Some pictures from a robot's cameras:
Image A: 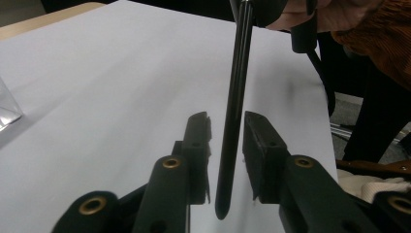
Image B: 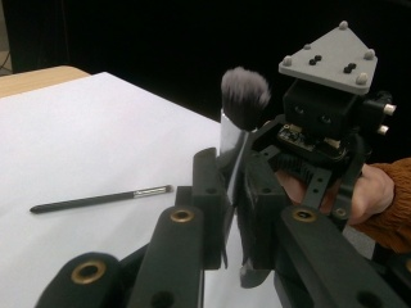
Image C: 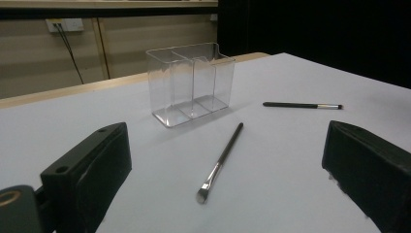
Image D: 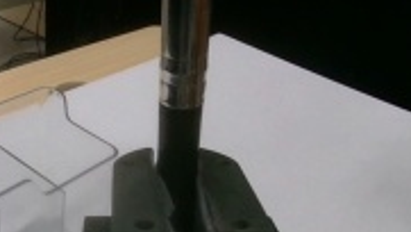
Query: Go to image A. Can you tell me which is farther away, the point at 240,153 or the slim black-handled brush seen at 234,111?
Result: The point at 240,153.
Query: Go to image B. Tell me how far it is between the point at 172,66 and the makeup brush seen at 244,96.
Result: 1.105 m.
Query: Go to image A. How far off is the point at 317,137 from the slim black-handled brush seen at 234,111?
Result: 0.192 m.
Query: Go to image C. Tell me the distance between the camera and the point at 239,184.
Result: 0.232 m.
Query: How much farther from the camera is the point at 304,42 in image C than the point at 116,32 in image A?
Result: 0.798 m.
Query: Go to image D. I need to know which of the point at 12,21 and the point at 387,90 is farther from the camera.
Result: The point at 12,21.
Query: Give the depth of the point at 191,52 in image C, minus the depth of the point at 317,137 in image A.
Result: 0.102 m.
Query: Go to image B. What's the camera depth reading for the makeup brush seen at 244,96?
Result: 0.077 m.
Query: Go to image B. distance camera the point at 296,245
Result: 0.062 m.
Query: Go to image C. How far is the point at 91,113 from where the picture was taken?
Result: 0.336 m.
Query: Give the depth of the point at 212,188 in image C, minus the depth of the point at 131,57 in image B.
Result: -0.969 m.
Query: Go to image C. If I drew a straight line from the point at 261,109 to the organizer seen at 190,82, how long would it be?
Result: 0.149 m.
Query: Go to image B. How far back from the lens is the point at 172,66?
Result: 1.119 m.
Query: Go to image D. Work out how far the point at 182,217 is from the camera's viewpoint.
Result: 0.092 m.
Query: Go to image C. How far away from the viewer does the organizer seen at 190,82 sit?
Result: 0.296 m.
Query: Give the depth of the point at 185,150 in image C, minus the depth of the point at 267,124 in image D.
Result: -0.232 m.
